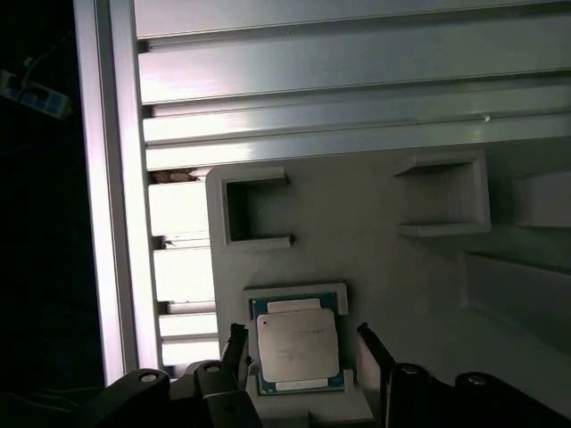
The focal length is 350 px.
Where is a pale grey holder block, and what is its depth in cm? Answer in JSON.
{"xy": [444, 186], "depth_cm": 19.3}
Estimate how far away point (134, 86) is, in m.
0.212
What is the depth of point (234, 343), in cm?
13.2
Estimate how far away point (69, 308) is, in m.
1.078
